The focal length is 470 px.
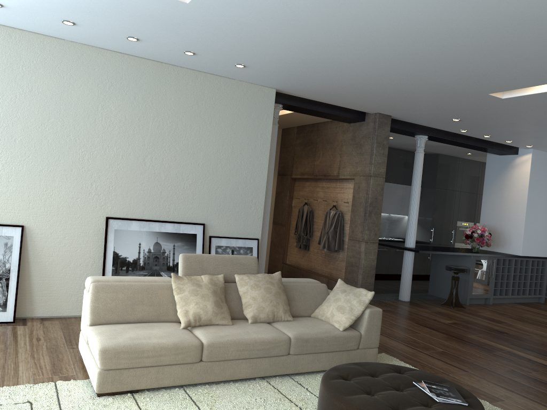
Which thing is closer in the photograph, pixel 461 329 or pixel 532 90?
pixel 532 90

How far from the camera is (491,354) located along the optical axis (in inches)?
214

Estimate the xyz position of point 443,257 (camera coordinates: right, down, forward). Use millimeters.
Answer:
(3227, 1001, 9013)

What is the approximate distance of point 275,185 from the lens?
9.73 metres

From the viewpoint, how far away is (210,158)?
592 centimetres

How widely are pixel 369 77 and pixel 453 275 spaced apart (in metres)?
4.96

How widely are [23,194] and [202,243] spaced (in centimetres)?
204

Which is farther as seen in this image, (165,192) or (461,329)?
(461,329)

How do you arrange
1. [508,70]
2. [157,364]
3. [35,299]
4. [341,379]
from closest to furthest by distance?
[341,379], [157,364], [508,70], [35,299]

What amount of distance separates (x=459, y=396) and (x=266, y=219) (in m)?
4.12

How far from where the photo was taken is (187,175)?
5.79 metres

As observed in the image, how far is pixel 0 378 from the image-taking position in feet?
11.5

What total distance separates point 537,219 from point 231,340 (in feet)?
25.6

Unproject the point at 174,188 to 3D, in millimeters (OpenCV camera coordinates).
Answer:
(-1197, -197, 5725)

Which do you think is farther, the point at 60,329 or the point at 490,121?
the point at 490,121

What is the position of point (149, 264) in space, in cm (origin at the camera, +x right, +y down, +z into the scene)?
(-144, 69, 553)

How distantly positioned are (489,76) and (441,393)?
3.29 meters

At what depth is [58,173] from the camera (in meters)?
5.10

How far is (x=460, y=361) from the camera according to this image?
199 inches

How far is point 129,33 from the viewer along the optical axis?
4.64 metres

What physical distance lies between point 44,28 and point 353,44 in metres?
3.07

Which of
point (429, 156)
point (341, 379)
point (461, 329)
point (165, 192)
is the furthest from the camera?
point (429, 156)

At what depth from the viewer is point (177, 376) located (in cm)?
356
